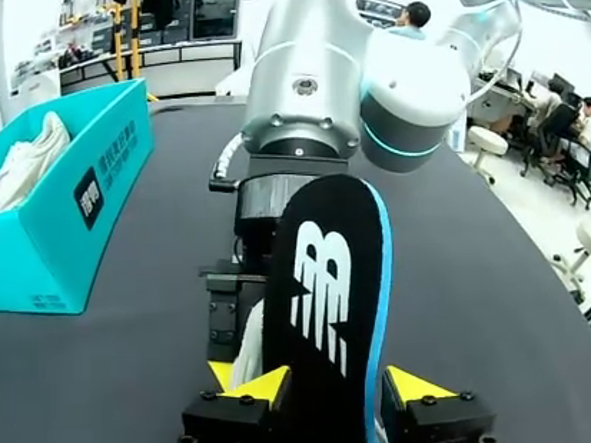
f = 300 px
How far is the spot at pixel [409, 9] located from the spot at pixel [553, 157]? [m] Leave out the unit.
2.31
I want the depth gap: how far behind the spot at pixel [102, 412] is the spot at pixel [547, 175]? [m] Leave out the unit.
2.36
How far does the spot at pixel [553, 157] lie from the point of view of this shot? [m] Leave out the unit.
2.43
